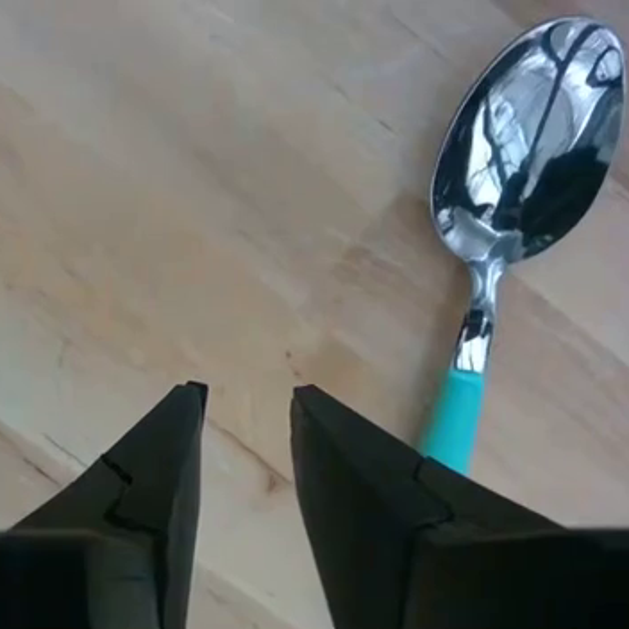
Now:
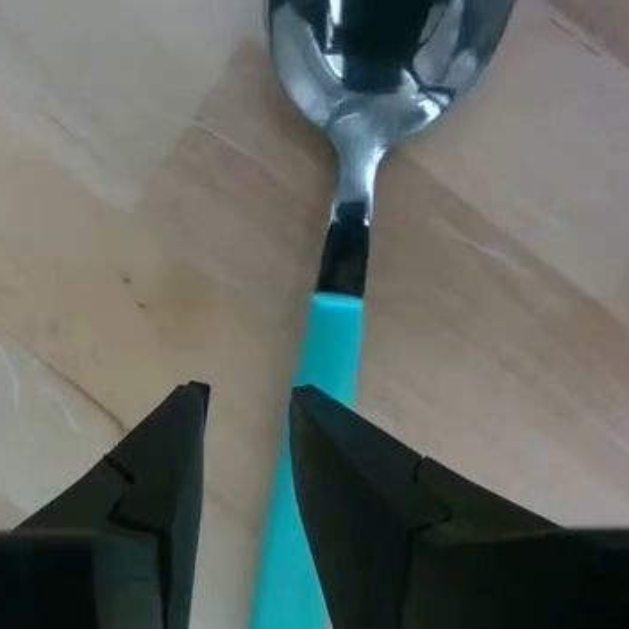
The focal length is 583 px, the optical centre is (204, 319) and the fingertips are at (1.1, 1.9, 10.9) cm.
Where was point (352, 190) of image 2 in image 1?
[480, 297]
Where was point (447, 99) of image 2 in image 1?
[550, 237]
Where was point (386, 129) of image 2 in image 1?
[505, 256]
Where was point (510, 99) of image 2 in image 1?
[590, 243]
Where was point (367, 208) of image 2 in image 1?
[489, 309]
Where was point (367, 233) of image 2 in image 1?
[489, 327]
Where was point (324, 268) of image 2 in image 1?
[455, 352]
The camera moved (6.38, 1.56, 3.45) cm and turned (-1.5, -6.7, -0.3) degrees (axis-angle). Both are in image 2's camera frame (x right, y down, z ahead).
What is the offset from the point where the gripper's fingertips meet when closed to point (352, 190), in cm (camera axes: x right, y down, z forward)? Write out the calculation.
Match in image 1: (480, 297)
Lens distortion: small
Without the rotation = (480, 297) rotated by (1.5, 6.7, 0.3) degrees = (569, 281)
Shift in x = 569 - 352 = 217 px
Pixels from centre = 569 - 204 = 365 px
Depth = (focal length × move right - pixels from centre × move ahead) / shift = (583 × 6.38 - 365 × 3.45) / 217 = (3719.54 - 1259.25) / 217 = 2460.29 / 217 = 11.3 cm
Right of the camera = (x - centre x) × depth / focal length = (352 - 204) × 11.3 / 583 = 2.9 cm
Down from the camera = (y - centre y) × depth / focal length = (190 - 319) × 11.3 / 583 = -2.5 cm
Offset = (right, down, depth) - fingertips = (2.9, -2.5, 11.3) - (1.1, 1.9, 10.9) = (1.8, -4.4, 0.4) cm
Between the fingers? no
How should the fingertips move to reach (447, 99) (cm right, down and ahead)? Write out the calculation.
Match in image 1: (550, 237)
Lens distortion: small
Without the rotation = (550, 237) rotated by (1.5, 6.7, 0.3) degrees = (652, 216)
Shift in x = 652 - 447 = 205 px
Pixels from centre = 652 - 204 = 448 px
Depth = (focal length × move right - pixels from centre × move ahead) / shift = (583 × 6.38 - 448 × 3.45) / 205 = (3719.54 - 1545.6) / 205 = 2173.94 / 205 = 10.6 cm
Right of the camera = (x - centre x) × depth / focal length = (447 - 204) × 10.6 / 583 = 4.4 cm
Down from the camera = (y - centre y) × depth / focal length = (99 - 319) × 10.6 / 583 = -4.0 cm
Offset = (right, down, depth) - fingertips = (4.4, -4.0, 10.6) - (1.1, 1.9, 10.9) = (3.3, -5.9, -0.3) cm
Between the fingers? no
